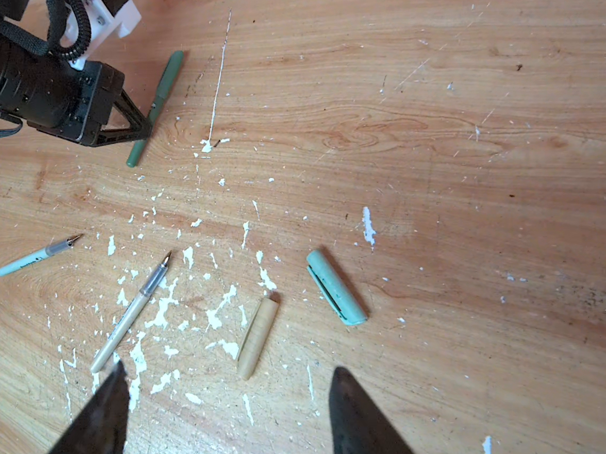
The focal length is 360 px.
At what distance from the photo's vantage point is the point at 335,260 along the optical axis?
296mm

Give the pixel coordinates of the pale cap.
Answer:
(337, 287)

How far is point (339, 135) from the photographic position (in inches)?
12.72

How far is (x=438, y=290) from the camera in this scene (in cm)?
27.6

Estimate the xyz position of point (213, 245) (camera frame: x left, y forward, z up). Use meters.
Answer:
(0.083, 0.322, -0.016)

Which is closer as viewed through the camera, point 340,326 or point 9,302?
point 340,326

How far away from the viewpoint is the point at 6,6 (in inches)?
7.79

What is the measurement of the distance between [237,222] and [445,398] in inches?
7.42

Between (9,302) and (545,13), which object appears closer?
(545,13)

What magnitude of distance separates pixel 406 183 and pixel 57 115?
0.949 feet

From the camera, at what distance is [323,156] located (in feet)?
1.053

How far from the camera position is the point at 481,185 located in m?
0.287

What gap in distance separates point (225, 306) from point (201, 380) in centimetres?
5.7

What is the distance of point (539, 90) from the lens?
0.296m

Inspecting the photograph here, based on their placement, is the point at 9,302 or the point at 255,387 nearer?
the point at 255,387

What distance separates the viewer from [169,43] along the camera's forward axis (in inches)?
16.09

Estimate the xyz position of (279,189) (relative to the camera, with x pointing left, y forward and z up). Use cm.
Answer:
(2.3, 32.2, 3.2)

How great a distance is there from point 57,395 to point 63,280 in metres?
0.104
